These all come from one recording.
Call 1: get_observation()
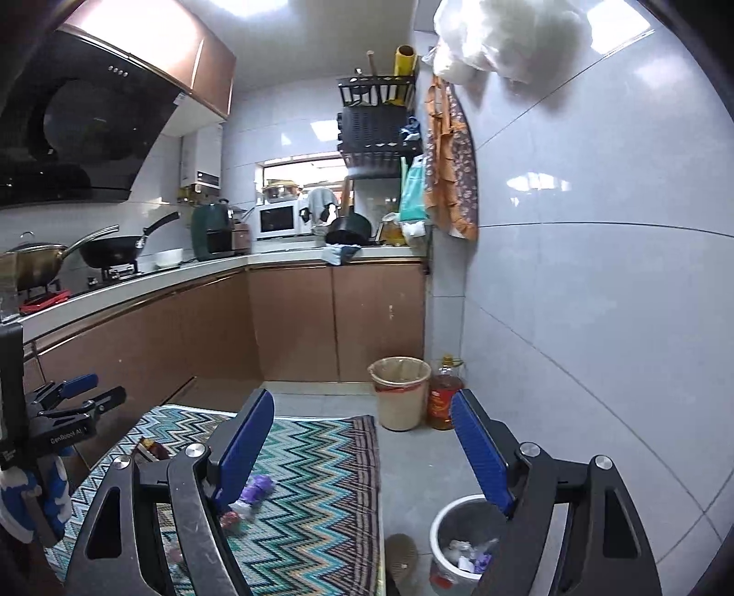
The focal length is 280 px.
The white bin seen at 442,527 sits 52.0 centimeters from the camera.
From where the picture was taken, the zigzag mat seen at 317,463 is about 46.6 centimeters away.
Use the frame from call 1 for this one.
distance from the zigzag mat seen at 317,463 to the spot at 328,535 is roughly 16.2 centimeters
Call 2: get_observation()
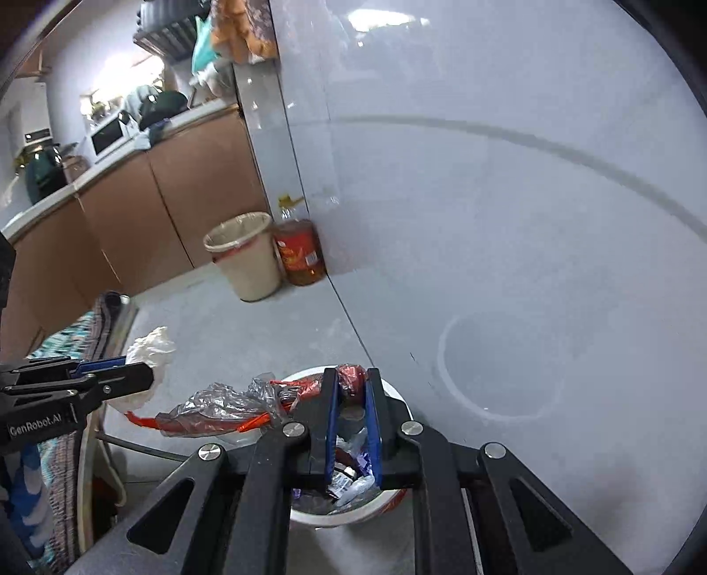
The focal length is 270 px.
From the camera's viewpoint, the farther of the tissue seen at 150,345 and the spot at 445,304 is the spot at 445,304.
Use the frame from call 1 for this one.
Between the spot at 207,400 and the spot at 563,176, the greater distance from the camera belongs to the spot at 207,400.
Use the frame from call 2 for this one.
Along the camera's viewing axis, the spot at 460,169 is 14.7 centimeters out.
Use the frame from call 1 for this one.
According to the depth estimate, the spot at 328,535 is 31.4 centimeters from the camera.
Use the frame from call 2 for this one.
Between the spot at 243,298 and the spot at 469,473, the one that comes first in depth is the spot at 469,473.
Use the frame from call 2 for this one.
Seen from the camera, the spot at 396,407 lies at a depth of 9.1 centimeters.
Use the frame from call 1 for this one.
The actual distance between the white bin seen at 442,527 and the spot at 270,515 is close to 42.4 centimeters.
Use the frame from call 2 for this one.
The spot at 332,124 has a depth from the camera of 34.7 centimeters.
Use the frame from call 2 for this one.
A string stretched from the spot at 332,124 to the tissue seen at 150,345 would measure 38.0 centimeters.
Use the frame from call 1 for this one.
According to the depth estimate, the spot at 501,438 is 8.0 centimeters from the camera.
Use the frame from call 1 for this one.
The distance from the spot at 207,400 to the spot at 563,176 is 131.5 centimeters.
